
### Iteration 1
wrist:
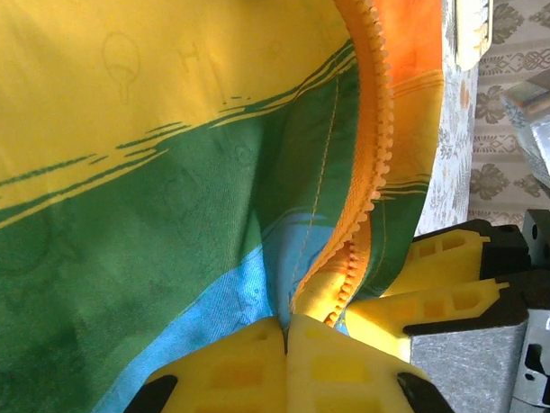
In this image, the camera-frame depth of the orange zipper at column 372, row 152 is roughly 0.14 m.
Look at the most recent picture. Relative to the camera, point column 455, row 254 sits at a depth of 0.15 m.
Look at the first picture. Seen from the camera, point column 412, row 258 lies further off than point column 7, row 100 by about 0.10 m.

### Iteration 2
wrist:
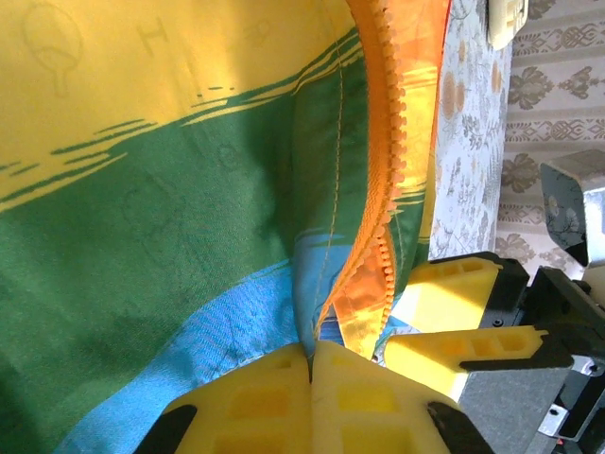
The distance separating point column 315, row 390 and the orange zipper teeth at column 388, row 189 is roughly 0.08 m.
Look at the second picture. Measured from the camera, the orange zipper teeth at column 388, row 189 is 0.13 m away.
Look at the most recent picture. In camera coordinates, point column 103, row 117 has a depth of 0.08 m.
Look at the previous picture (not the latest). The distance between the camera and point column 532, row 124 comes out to 0.11 m.
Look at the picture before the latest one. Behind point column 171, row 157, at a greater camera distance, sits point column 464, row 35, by 0.31 m.
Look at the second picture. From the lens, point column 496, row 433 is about 0.15 m away.
